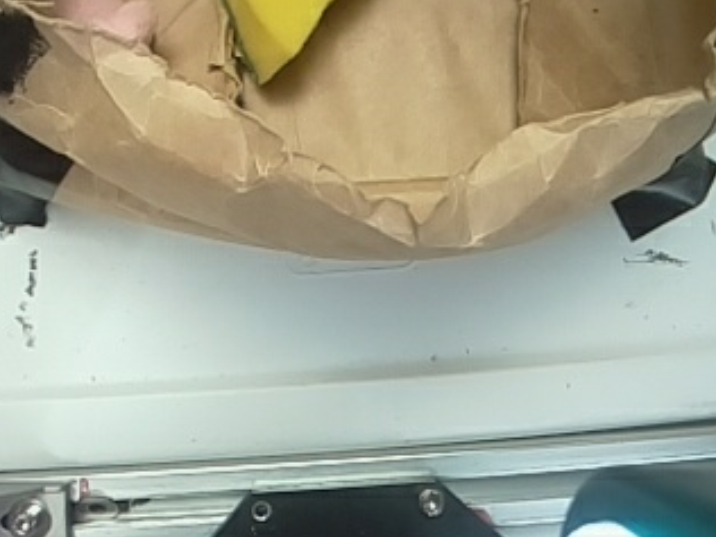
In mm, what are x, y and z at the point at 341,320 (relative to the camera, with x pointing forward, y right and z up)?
(278, -6, -19)

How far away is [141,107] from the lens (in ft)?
0.509

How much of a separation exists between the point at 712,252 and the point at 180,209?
0.700 feet

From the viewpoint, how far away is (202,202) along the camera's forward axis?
0.166m

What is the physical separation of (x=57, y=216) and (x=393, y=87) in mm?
135

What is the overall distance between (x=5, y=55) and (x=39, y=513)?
178 mm

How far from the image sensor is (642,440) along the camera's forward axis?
288 mm

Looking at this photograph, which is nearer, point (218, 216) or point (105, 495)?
point (218, 216)

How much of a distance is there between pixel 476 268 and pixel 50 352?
0.162 m

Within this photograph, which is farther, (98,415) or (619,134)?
(98,415)

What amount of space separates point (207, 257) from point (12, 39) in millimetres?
132

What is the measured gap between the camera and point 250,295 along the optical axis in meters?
0.275

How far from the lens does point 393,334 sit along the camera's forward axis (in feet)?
0.917

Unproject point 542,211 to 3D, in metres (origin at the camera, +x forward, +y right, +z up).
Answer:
(0.170, 0.041, 0.012)

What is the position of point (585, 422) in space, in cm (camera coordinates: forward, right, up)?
(28.5, 8.4, -5.7)

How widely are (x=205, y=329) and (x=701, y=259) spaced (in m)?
0.188

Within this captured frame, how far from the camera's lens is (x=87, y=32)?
155 mm

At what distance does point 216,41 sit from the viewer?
272 mm

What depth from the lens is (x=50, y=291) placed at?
26.9 cm

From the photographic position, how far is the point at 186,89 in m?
0.155

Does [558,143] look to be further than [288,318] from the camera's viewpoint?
No
